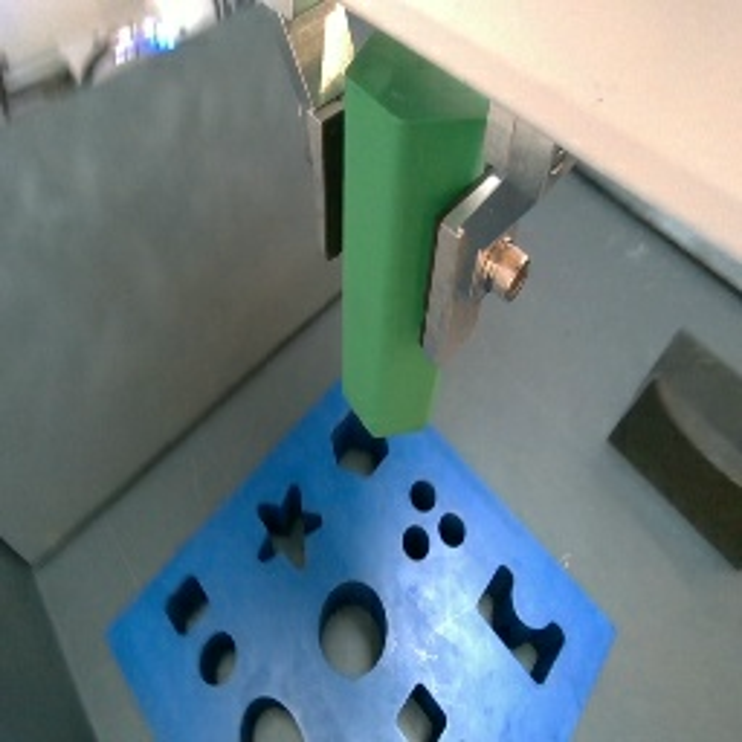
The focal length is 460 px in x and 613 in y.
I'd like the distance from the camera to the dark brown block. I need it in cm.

34.2

